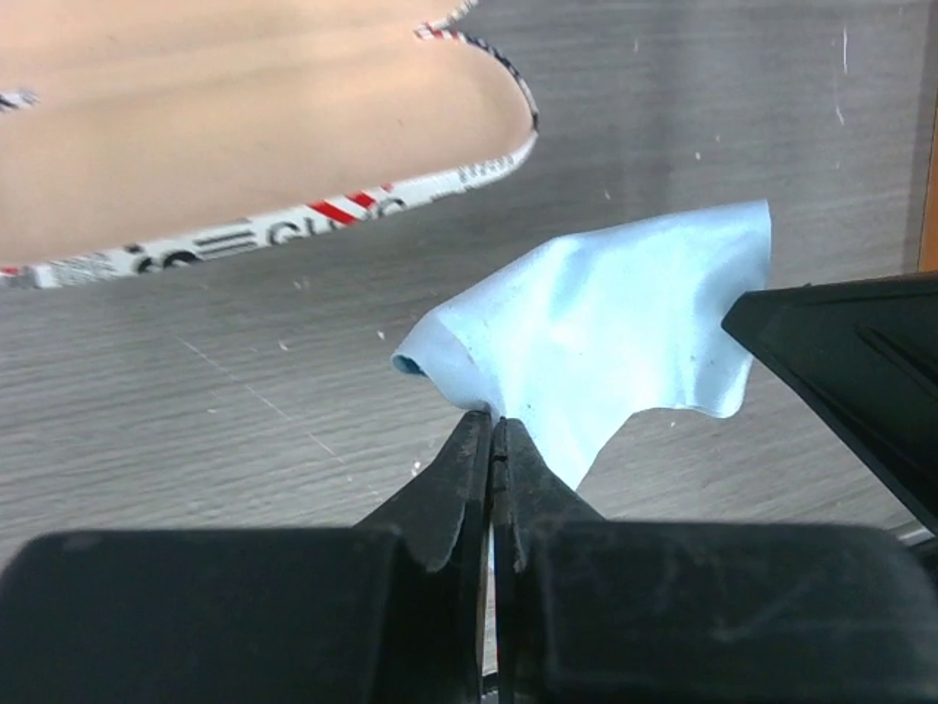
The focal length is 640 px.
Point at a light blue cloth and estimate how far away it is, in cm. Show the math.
Location: (611, 336)
Edges: (558, 237), (640, 411)
Size in the image = √((640 - 558)² + (411 - 237)²) = 192 px
True size ≈ 5.7 cm
Depth = focal length × true size / size in the image = 640 × 5.7 / 192 = 19.0 cm
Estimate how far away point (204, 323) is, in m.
0.21
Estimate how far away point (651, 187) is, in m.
0.26
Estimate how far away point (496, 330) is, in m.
0.15
